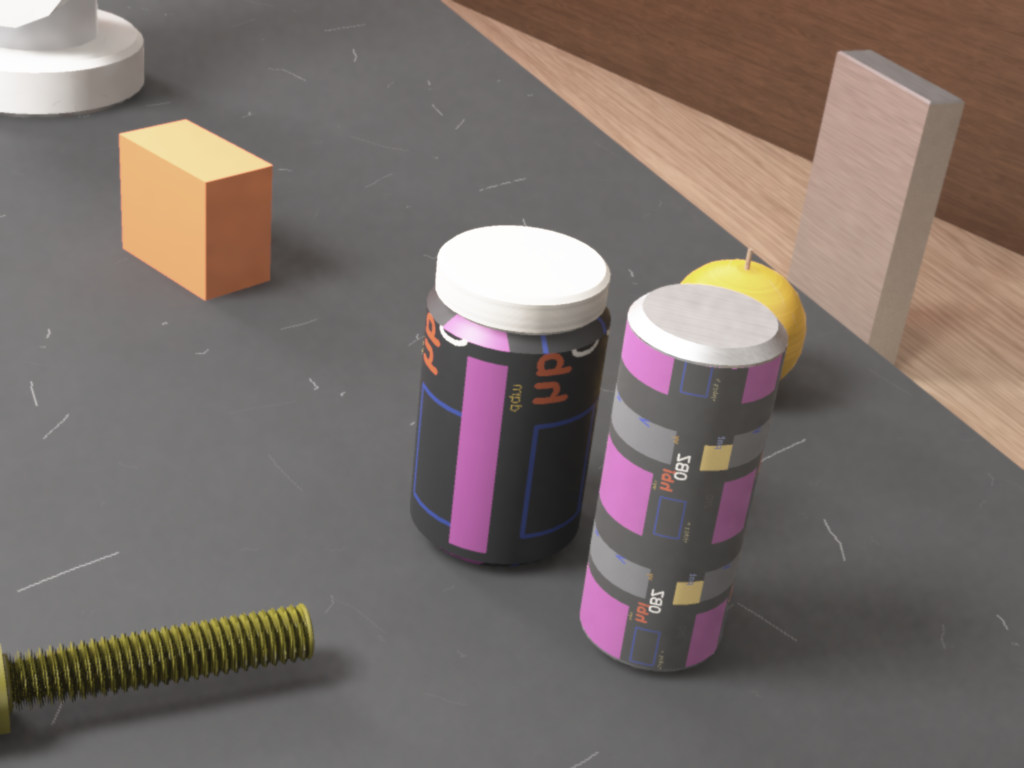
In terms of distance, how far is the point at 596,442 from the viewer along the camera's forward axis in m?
0.66

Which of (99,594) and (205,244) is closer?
(99,594)

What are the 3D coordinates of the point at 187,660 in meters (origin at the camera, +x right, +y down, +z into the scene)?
(-0.107, 0.091, 0.483)

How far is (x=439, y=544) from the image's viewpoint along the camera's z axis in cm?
57.0

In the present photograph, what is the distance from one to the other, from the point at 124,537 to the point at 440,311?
153mm

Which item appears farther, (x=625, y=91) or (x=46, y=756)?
(x=625, y=91)

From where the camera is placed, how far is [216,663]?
0.49 m

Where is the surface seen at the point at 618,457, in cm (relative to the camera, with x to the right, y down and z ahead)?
(3.6, 2.5, 49.6)

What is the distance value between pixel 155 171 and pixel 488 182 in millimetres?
241

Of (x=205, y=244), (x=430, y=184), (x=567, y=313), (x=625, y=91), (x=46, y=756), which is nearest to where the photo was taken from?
(x=46, y=756)

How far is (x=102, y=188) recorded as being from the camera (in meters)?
0.84

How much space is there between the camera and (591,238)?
85.3cm

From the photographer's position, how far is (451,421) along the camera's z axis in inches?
21.34

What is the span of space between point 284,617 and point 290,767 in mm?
53

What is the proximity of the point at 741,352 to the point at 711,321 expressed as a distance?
0.02 metres

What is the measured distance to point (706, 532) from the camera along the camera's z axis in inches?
19.49

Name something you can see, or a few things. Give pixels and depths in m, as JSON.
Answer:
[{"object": "can", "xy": [679, 473], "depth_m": 0.482}, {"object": "bolt", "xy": [155, 657], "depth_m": 0.480}]

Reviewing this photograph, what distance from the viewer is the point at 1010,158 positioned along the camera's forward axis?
10.676 feet
